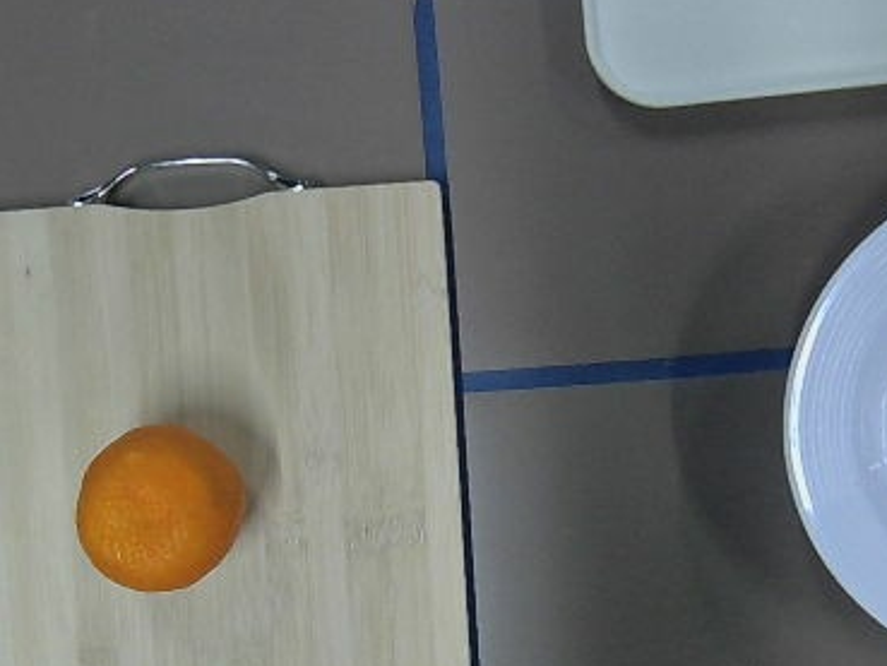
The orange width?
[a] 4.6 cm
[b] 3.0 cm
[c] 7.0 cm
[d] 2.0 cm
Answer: [c]
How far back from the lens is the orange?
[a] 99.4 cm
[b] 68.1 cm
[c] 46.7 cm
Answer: [c]
